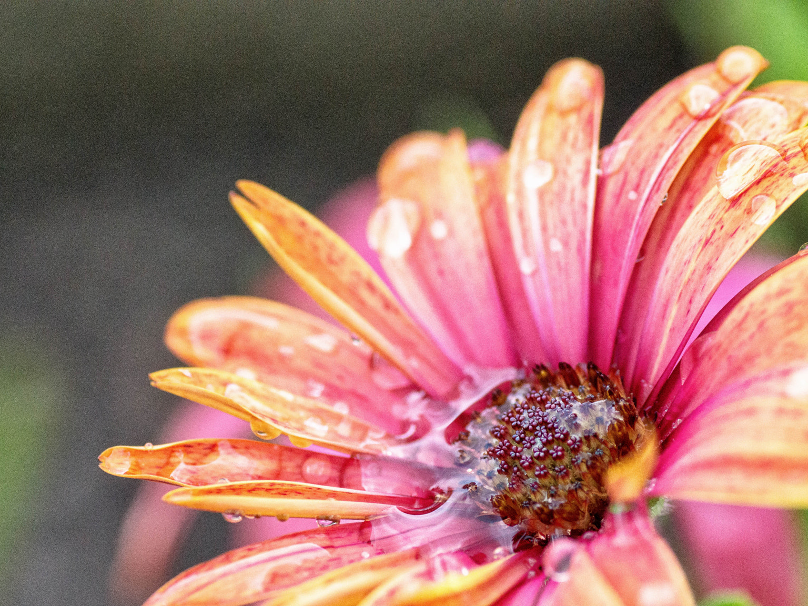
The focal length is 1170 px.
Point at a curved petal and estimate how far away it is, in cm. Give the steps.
Location: (264, 467)
Edge pixels: (99, 457), (432, 477)
Apparent size = √((432 − 99)² + (477 − 457)²) = 334 px
Real size ≈ 2.2 cm
Distance = focal length × real size / apparent size = 1170 × 2.2 / 334 = 7.7 cm
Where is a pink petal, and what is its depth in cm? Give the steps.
Location: (653, 176)
Edge pixels: (592, 357), (733, 47)
Apparent size = √((733 − 592)² + (357 − 47)²) = 341 px
Real size ≈ 2.4 cm
Distance = focal length × real size / apparent size = 1170 × 2.4 / 341 = 8.2 cm
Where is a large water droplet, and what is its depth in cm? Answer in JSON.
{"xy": [754, 120], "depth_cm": 7.7}
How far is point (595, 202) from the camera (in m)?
0.09
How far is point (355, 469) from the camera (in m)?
0.08
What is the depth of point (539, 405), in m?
0.09
